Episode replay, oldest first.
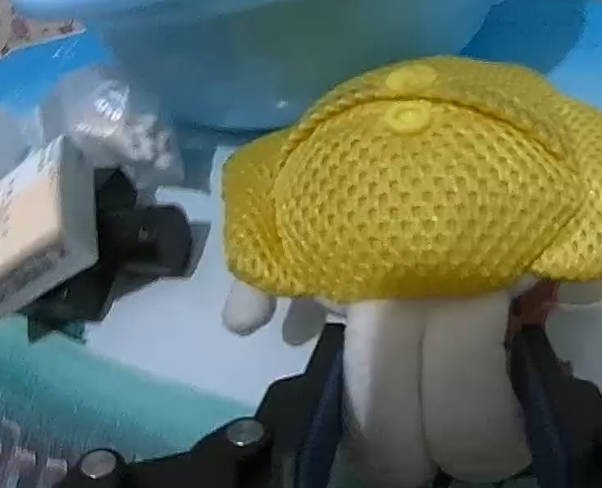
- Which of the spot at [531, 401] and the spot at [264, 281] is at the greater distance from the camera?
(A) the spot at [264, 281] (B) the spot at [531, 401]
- (A) the spot at [264, 281]
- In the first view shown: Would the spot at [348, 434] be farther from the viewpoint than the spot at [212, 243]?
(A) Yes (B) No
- (B) No
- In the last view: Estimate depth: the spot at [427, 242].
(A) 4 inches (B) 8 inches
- (A) 4 inches
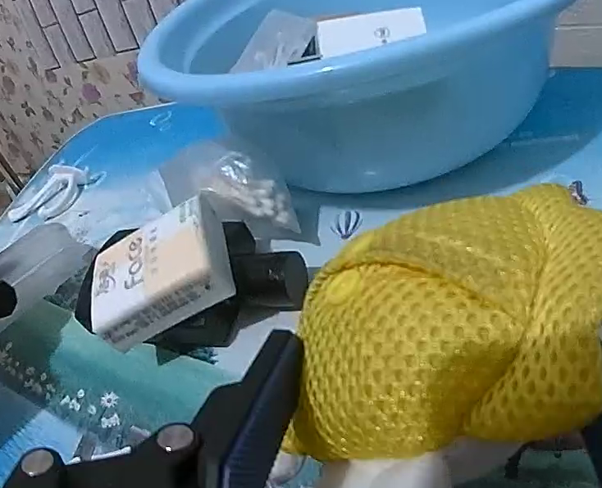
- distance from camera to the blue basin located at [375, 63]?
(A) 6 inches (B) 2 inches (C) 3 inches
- (A) 6 inches
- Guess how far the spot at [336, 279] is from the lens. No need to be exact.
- 5 inches
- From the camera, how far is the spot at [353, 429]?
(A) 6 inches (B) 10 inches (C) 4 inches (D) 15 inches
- (C) 4 inches
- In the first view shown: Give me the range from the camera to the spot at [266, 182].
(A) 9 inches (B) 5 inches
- (B) 5 inches
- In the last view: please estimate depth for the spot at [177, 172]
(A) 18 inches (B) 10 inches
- (B) 10 inches
